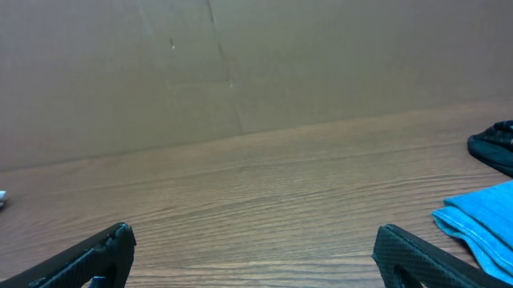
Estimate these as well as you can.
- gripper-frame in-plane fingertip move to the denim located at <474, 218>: Right by 23.0 centimeters, then down by 11.3 centimeters.
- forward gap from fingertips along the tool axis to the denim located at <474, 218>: 14.2 centimeters.
